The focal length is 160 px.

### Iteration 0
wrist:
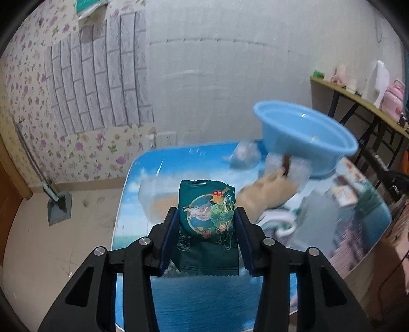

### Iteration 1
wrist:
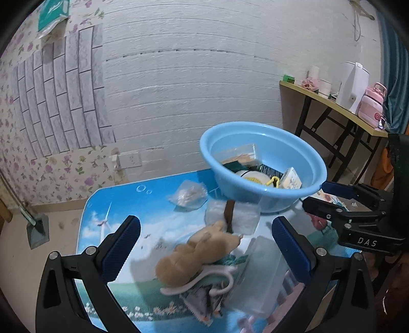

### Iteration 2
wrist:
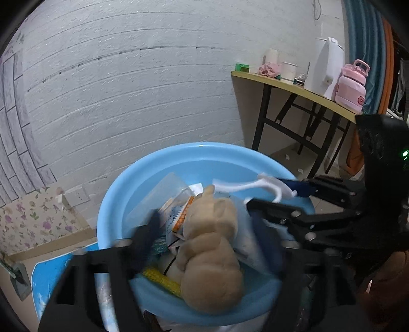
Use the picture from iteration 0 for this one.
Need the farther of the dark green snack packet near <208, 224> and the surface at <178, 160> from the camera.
The surface at <178, 160>
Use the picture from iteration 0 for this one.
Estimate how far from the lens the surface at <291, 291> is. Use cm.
About 12.2 cm
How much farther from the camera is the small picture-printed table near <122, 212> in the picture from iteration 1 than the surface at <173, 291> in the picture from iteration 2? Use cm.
16.0 cm
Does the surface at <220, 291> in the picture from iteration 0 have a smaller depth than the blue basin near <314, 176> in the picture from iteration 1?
Yes
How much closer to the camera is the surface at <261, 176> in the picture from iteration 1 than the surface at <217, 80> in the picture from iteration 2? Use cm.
39.3 cm
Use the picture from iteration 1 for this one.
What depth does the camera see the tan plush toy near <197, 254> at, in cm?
About 17.2 cm
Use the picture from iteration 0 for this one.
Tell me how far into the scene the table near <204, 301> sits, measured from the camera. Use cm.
About 12.5 cm
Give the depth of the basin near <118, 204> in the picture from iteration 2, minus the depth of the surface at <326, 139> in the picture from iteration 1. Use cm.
-97.8 cm
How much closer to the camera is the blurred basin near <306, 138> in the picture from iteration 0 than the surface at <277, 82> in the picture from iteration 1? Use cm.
51.4 cm
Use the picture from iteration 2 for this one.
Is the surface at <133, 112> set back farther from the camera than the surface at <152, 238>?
Yes
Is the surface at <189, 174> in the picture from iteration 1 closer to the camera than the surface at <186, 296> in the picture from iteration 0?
No
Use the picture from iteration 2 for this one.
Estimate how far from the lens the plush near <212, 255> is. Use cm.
About 9.6 cm
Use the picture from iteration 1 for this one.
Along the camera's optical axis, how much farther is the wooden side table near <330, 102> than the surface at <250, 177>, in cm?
About 21.6 cm
